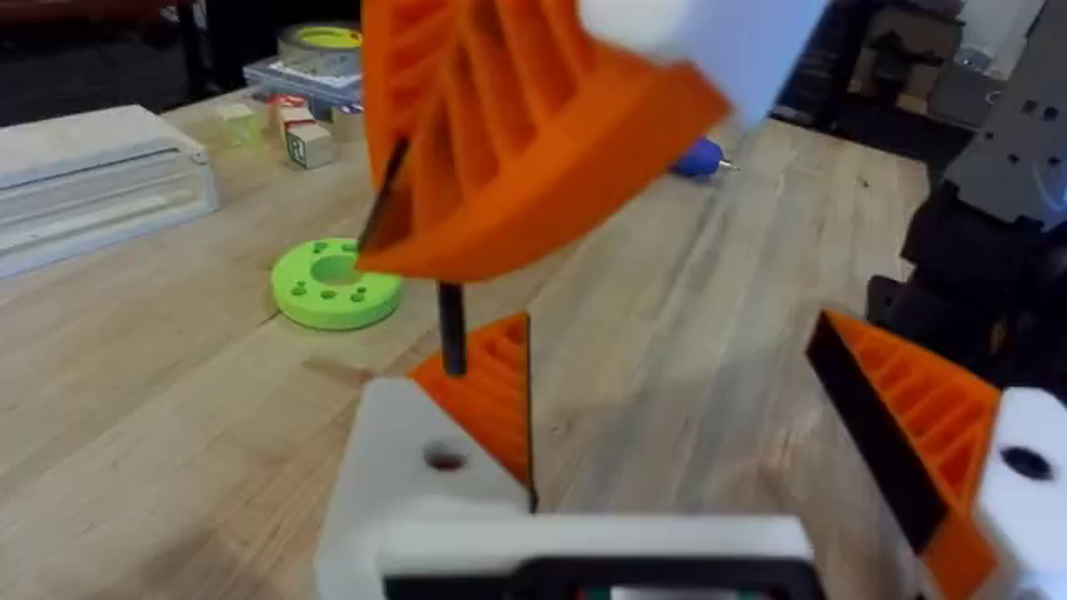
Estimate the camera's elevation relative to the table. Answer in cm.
Approx. 28 centimetres

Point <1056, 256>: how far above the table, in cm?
Approx. 12 centimetres

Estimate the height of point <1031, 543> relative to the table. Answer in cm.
Approx. 20 centimetres

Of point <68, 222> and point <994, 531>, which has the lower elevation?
Point <68, 222>

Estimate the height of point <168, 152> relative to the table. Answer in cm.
Approx. 4 centimetres

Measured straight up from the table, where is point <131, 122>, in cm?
Approx. 5 centimetres

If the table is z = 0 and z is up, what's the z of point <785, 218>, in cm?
Approx. 0 centimetres

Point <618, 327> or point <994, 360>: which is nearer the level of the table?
Point <618, 327>

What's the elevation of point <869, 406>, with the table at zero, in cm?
Approx. 19 centimetres

